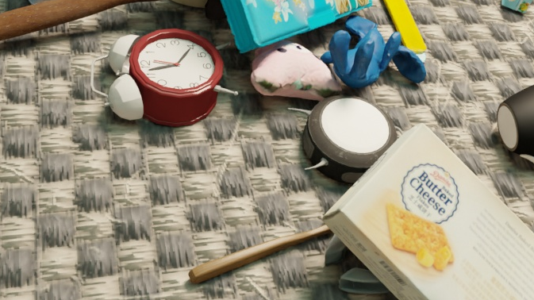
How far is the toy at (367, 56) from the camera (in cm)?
76.7
